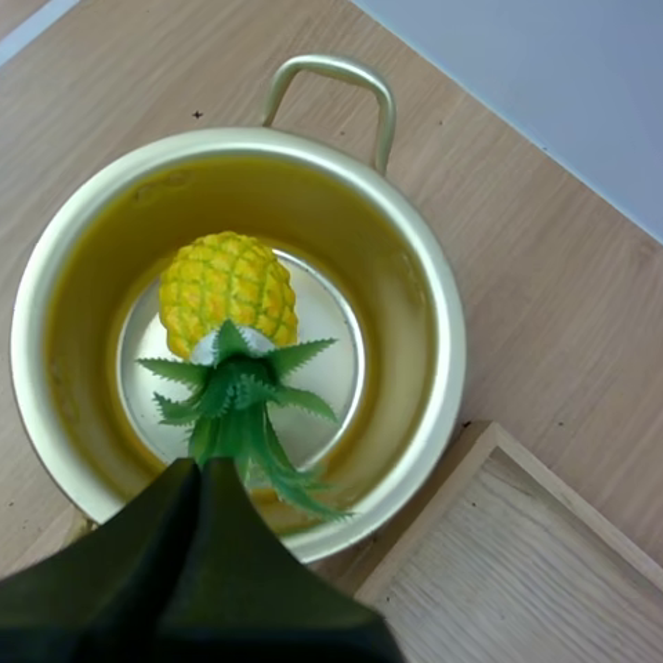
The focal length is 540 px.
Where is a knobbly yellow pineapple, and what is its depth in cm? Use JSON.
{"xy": [228, 292], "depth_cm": 20.6}
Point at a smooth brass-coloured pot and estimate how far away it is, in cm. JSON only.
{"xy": [31, 362], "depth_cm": 18.6}
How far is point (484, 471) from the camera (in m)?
0.25
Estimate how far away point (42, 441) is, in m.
0.18
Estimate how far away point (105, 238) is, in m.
0.21
